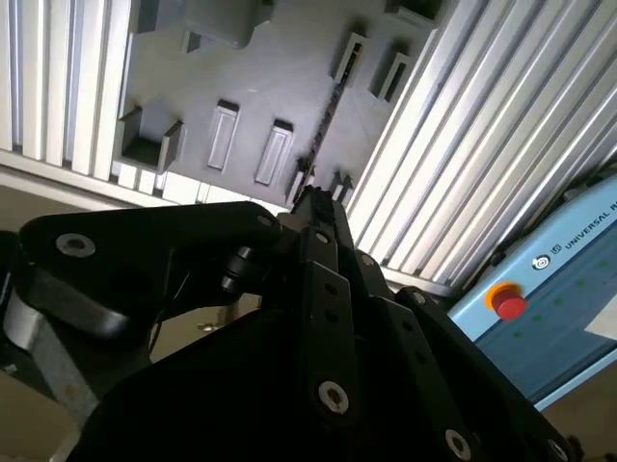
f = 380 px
Tell me the distance from the viewpoint to the surface at 110,20.
~28 centimeters.
Tell me the distance from the viewpoint to the surface at 17,95.
~31 centimeters.
Tell me the distance from the viewpoint to the surface at 331,292.
~9 centimeters.
Tell me the distance from the viewpoint to the surface at 414,67.
~29 centimeters.
Tell me the distance from the viewpoint to the surface at 589,277.
~38 centimeters.
Tell me the distance from the viewpoint to the surface at 329,293.
~9 centimeters.
How far from the camera would you say the surface at 60,70 is?
~30 centimeters.
